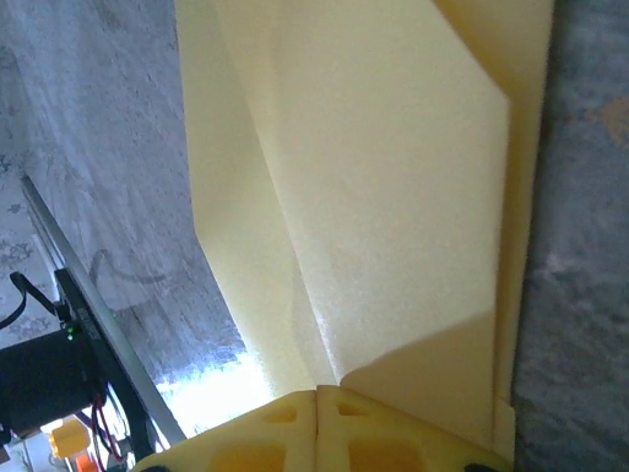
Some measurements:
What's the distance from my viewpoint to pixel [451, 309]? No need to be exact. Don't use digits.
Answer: six centimetres
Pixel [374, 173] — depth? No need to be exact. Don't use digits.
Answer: seven centimetres
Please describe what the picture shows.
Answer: A folded piece of yellowish paper is seen at the tips of yellow gripper jaws above a mottled grey surface, with dark equipment and wires off to one side.
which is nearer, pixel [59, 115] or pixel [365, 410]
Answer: pixel [365, 410]
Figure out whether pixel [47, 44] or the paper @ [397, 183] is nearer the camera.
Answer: the paper @ [397, 183]
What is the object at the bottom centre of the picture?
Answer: The robot's yellow gripper jaws.
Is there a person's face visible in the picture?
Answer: No, there is not.
